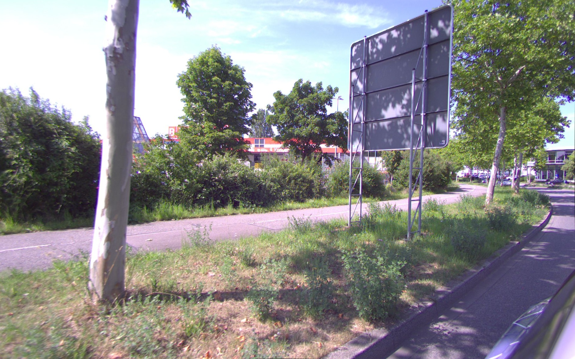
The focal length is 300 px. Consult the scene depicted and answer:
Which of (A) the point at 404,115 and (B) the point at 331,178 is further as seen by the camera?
(B) the point at 331,178

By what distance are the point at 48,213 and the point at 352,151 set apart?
335 inches

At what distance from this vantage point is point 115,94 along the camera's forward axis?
2836 millimetres

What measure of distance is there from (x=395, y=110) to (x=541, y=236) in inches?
202

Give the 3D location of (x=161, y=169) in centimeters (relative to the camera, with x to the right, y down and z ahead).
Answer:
(-460, -23, 1120)

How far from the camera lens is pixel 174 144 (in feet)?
37.3

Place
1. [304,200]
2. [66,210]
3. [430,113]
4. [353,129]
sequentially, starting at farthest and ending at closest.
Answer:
[304,200]
[66,210]
[353,129]
[430,113]

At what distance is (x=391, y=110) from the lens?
7849 mm

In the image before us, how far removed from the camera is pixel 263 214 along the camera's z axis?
1089 centimetres

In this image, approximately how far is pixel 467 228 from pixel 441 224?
0.64 metres

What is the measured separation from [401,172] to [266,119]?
13966mm

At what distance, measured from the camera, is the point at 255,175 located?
1328cm

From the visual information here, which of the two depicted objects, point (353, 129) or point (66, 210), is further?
point (66, 210)

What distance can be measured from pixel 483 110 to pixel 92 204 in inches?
677

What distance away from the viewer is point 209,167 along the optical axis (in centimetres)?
1232

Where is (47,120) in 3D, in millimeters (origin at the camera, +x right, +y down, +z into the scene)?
(-6831, -1557, 8581)

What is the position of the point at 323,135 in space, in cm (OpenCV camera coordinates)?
(282, -278, 2122)

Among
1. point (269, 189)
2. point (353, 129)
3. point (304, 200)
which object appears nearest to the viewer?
point (353, 129)

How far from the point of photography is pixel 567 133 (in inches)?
973

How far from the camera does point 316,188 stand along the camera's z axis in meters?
15.5

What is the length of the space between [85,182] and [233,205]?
195 inches

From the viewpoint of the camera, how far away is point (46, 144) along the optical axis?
28.1ft

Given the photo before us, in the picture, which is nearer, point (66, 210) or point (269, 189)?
point (66, 210)
